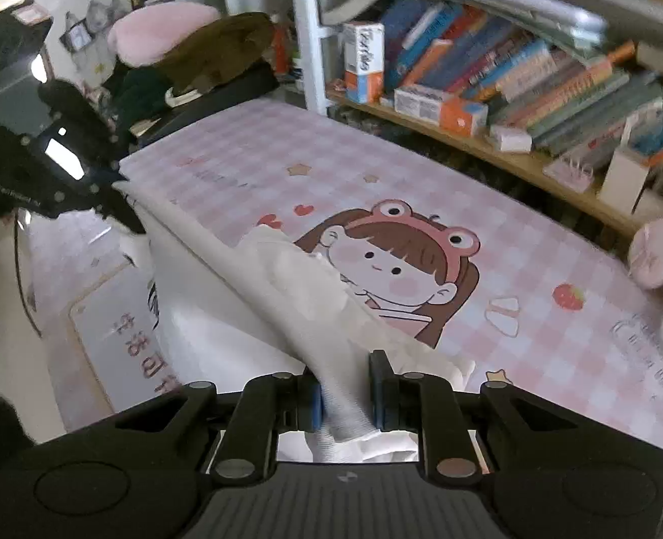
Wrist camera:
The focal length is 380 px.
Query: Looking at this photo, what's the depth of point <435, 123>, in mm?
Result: The camera is 554 millimetres from point <435, 123>.
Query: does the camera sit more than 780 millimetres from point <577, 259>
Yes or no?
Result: no
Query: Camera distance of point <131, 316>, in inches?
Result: About 15.7 inches.
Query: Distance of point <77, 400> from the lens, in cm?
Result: Looks like 32.4 centimetres.
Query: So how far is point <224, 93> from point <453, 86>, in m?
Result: About 0.494 metres, straight-line.
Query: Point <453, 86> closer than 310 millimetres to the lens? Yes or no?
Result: no
